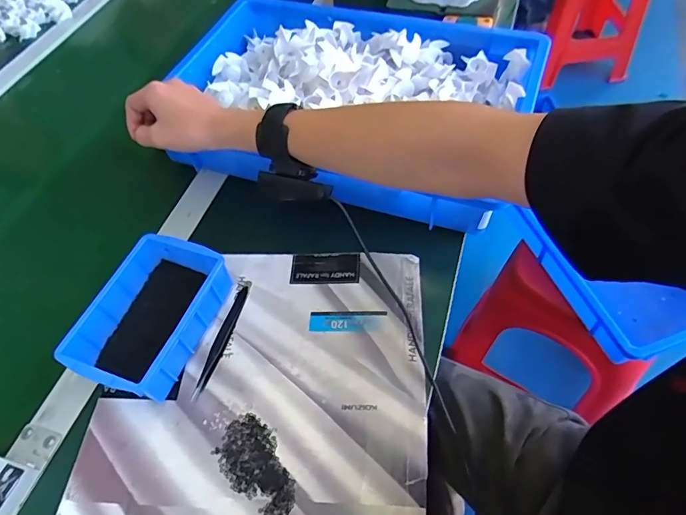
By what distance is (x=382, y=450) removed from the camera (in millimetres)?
378

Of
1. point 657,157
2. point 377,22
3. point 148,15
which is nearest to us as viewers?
point 657,157

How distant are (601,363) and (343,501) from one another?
1.969 feet

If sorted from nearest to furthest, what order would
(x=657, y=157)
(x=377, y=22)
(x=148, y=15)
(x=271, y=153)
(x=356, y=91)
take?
(x=657, y=157) → (x=271, y=153) → (x=356, y=91) → (x=377, y=22) → (x=148, y=15)

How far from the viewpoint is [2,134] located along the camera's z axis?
1.149 meters

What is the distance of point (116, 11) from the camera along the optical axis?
53.40 inches

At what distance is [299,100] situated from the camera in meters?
0.533

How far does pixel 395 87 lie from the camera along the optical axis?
1.828ft

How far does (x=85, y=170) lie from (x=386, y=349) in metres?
1.265

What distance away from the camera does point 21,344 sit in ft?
4.056

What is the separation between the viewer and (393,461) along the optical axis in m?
0.373

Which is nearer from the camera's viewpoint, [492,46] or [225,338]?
[225,338]

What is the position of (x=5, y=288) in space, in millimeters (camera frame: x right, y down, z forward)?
(-893, 82, 1213)

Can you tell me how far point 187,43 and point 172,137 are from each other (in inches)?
53.84

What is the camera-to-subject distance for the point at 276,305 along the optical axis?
1.523ft

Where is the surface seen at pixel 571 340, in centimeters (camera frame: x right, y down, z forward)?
(39.4, 14.4, 79.5)

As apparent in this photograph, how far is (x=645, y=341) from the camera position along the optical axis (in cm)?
63.2

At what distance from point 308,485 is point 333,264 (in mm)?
212

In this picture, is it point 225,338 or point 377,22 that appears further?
point 377,22

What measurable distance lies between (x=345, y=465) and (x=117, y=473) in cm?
19.2

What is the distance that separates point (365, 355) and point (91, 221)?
1232 mm

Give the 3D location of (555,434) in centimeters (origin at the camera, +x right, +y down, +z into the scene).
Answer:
(25.0, 20.8, 54.1)

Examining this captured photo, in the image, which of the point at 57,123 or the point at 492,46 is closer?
the point at 492,46
